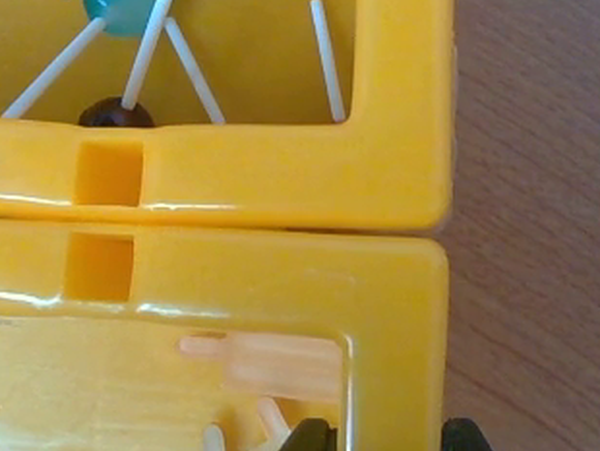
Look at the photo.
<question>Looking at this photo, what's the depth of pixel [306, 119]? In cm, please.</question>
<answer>15.2</answer>
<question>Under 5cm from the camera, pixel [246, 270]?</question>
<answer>no</answer>
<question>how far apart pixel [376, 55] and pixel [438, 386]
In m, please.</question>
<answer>0.034</answer>
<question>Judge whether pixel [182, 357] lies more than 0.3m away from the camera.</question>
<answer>no</answer>
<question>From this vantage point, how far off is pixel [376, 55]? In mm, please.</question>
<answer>77</answer>
